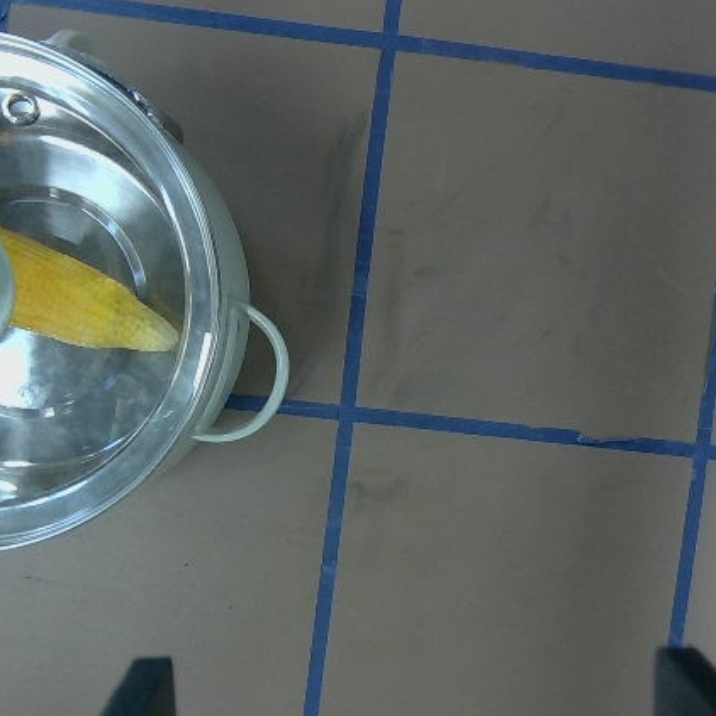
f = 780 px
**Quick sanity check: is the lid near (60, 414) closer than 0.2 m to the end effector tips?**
No

